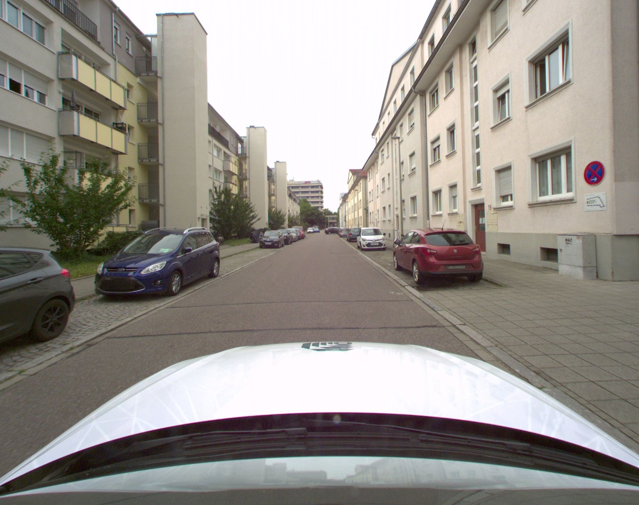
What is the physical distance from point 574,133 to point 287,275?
883 cm

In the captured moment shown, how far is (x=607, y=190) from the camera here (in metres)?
6.99

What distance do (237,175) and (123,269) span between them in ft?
123

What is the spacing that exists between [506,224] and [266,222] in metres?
37.3

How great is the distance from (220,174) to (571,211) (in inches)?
1447

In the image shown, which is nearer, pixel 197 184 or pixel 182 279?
pixel 182 279

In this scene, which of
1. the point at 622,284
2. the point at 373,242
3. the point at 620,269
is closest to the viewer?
the point at 622,284

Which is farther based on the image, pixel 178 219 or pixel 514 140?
pixel 178 219

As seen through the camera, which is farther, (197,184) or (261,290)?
(197,184)

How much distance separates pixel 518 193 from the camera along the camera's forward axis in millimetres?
10323

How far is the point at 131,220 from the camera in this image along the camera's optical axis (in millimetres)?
20855

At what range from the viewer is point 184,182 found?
68.4 feet

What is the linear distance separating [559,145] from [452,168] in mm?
7326

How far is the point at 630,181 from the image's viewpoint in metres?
6.84

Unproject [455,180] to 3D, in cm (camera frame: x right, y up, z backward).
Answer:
(684, 358, -1522)

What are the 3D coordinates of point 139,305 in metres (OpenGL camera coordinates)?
(-3.82, -1.09, -6.76)

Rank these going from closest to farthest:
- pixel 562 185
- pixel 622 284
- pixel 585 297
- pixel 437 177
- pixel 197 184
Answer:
pixel 585 297 < pixel 622 284 < pixel 562 185 < pixel 437 177 < pixel 197 184

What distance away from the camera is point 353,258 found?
1489cm

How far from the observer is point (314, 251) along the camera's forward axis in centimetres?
1950

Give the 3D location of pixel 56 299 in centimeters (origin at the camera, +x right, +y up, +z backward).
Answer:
(-397, -69, -481)

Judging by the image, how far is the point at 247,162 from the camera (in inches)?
1747

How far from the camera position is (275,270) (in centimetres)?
1151

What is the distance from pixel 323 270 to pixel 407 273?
9.27ft
